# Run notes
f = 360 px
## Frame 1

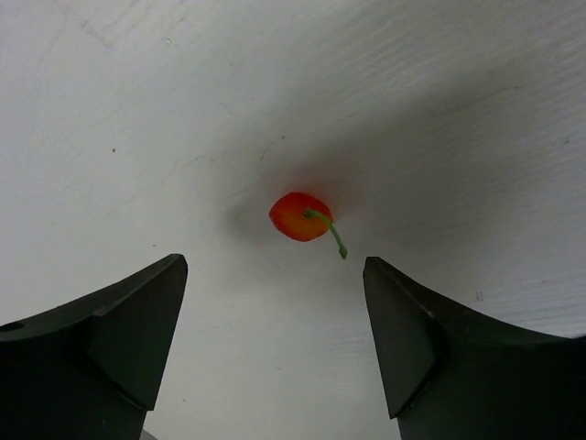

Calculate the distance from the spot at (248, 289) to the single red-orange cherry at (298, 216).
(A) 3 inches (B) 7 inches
A

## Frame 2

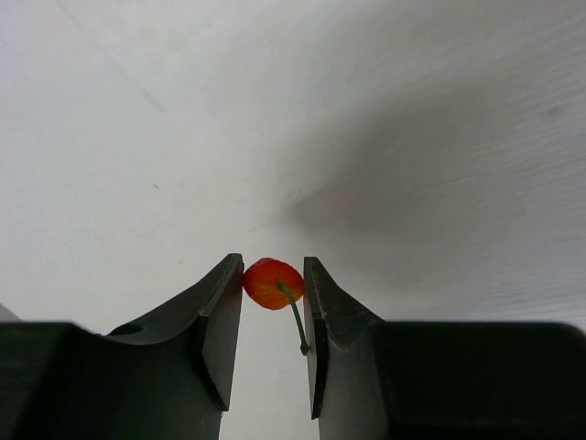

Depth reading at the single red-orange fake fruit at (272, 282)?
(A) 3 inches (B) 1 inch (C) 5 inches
C

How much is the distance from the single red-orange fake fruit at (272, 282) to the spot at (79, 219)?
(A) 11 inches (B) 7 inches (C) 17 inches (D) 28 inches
B

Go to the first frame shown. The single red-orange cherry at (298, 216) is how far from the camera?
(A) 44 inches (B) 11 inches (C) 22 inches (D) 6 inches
D

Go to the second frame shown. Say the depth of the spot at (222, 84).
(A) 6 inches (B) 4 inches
A

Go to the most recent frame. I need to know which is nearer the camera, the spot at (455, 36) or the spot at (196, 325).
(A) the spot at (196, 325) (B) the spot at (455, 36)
A

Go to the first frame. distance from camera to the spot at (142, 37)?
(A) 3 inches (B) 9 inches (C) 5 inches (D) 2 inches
C

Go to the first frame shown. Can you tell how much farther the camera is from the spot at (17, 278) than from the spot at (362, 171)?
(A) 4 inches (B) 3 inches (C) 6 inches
C

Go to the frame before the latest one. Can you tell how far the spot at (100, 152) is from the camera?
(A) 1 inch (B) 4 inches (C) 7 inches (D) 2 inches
C

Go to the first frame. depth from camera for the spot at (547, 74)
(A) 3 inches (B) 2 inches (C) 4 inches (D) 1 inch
C

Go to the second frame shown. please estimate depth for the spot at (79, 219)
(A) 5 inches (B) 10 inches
B

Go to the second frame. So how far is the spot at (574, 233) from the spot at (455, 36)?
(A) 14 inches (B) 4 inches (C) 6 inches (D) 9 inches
B

